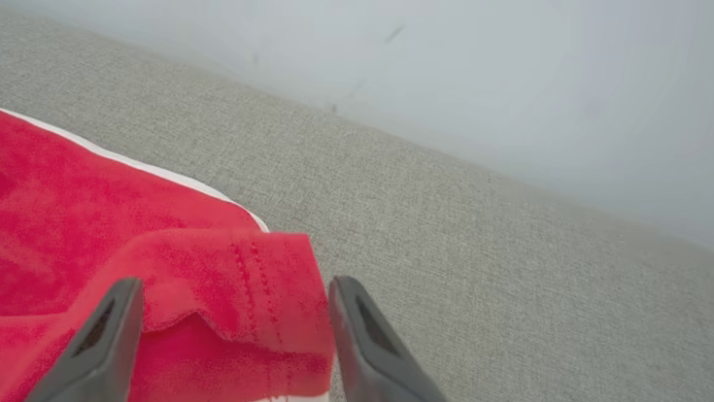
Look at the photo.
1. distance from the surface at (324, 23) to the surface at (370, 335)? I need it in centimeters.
37.8 centimeters
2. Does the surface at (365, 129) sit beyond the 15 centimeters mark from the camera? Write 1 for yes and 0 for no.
1
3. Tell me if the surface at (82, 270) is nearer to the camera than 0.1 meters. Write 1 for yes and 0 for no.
0
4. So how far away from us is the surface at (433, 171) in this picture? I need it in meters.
0.314 meters
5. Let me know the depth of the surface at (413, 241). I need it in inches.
10.1 inches
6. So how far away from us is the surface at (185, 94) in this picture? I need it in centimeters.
29.1 centimeters
